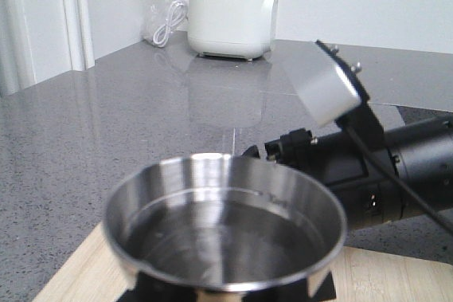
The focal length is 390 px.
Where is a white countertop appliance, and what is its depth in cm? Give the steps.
Pixel: (231, 27)
Edges: (187, 30), (274, 30)
Apparent size = 274 - 187 = 87 px
Real size ≈ 20.6 cm
Distance = focal length * real size / apparent size = 390 * 20.6 / 87 = 92.3 cm
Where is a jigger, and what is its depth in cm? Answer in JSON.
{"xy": [223, 240], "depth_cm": 9.9}
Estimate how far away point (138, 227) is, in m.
0.092
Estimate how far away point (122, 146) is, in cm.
49.6
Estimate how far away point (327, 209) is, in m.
0.086
